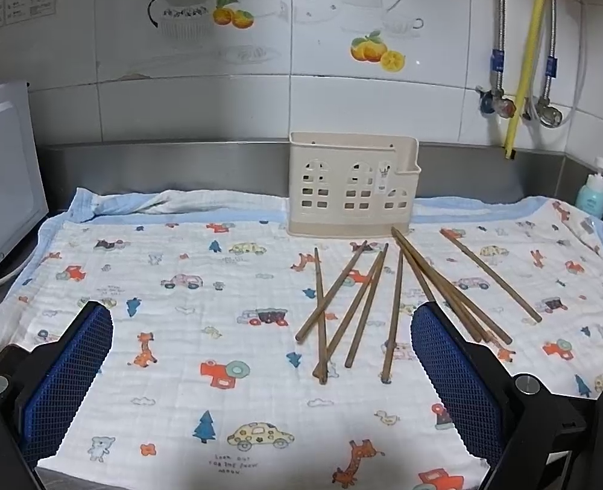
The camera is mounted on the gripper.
**Question:** how far away is the surface at (401,460) from the camera in this shot
**Answer:** Maybe 25.7 cm.

**Question:** Can you measure the surface at (55,399) to the surface at (322,292)?
**Answer:** Straight line: 38.3 cm.

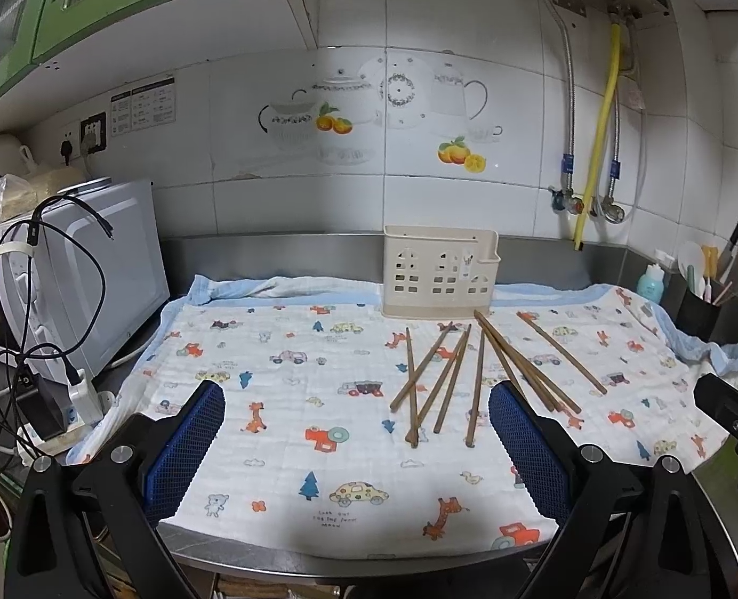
**Question:** how far away is the surface at (466,301) from the camera in this shot
**Answer:** Maybe 53.9 cm.

**Question:** Can you measure the surface at (423,553) to the surface at (604,379)?
**Answer:** Straight line: 36.8 cm.

